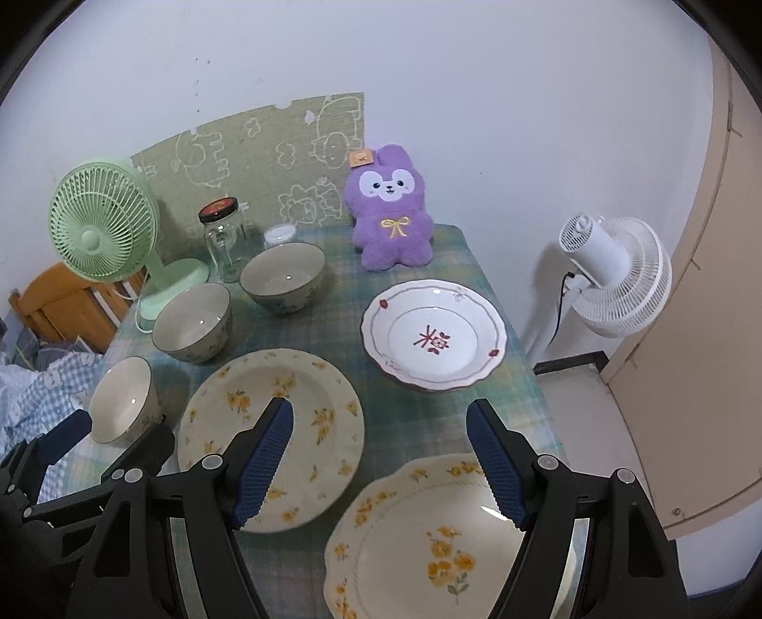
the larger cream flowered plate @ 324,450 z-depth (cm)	26.5
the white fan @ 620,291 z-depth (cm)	45.5
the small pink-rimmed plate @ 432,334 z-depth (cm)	37.5
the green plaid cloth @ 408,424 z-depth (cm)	29.8
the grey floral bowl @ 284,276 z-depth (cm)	42.7
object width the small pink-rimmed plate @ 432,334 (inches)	6.9
